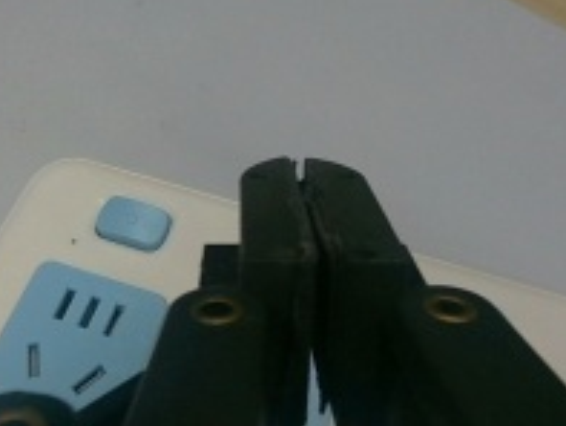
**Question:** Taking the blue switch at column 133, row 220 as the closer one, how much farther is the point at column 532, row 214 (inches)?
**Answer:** About 2.0 inches

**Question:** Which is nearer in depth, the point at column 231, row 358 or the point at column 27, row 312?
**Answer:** The point at column 231, row 358

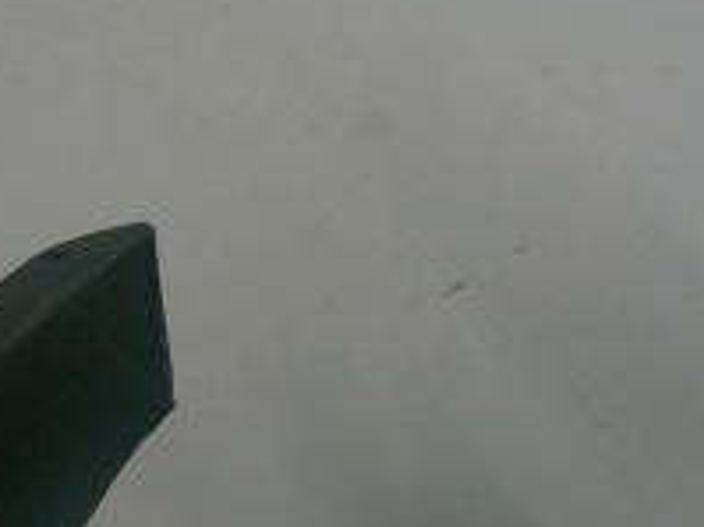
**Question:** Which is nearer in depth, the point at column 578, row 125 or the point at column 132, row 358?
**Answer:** The point at column 132, row 358

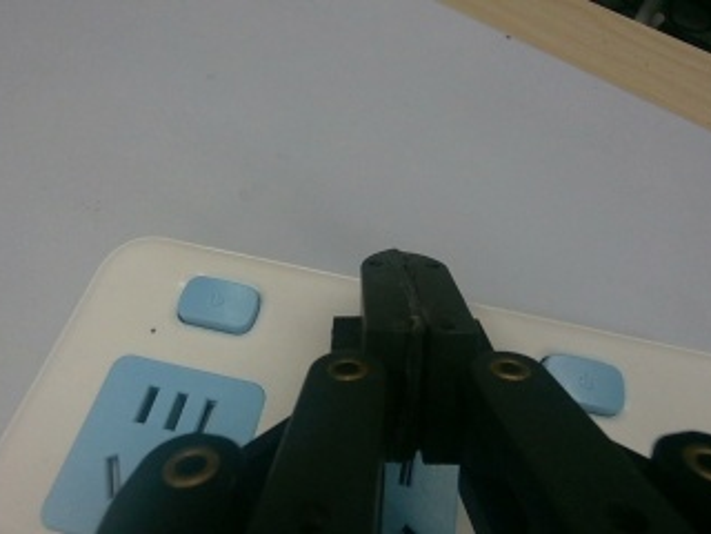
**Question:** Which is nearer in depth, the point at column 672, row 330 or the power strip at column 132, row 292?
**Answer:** The power strip at column 132, row 292

